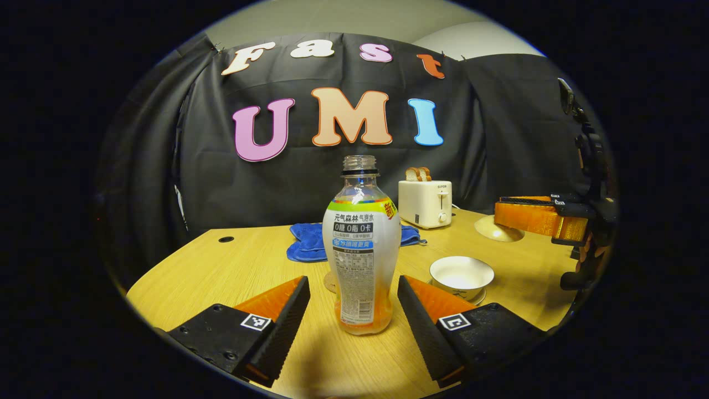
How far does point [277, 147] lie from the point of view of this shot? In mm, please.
632 millimetres

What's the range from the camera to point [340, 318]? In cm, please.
13.7 centimetres

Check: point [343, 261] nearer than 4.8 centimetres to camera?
No

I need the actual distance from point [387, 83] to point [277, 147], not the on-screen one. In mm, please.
697 millimetres

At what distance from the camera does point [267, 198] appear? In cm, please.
64.6 centimetres

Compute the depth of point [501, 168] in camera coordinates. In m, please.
0.689 metres

